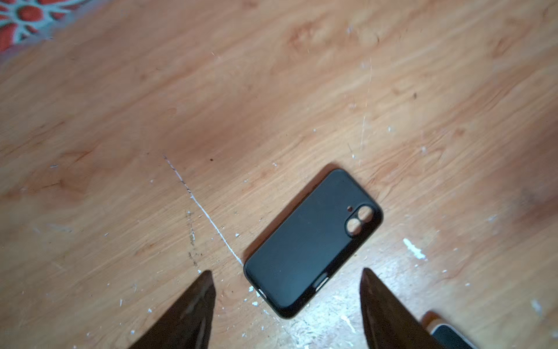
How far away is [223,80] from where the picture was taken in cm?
22.8

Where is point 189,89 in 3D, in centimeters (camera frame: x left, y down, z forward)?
(10.9, -8.5, 22.7)

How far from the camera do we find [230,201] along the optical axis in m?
0.22

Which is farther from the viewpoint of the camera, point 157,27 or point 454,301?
point 157,27

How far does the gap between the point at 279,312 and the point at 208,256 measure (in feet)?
0.31

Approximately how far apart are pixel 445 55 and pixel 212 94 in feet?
0.90

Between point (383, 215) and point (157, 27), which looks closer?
point (383, 215)

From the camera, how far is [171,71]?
0.750 ft

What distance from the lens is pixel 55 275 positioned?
8.45 inches

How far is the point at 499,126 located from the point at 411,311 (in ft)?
0.71

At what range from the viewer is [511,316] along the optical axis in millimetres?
209

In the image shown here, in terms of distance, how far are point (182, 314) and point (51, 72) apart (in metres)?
0.32

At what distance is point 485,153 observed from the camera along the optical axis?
0.22 m

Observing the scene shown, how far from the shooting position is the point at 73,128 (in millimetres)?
225

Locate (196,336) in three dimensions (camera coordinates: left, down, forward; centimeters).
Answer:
(3.7, 6.7, 8.3)

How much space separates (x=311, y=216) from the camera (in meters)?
0.21

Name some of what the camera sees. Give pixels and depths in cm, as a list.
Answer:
- case [314, 241]: 21.4 cm
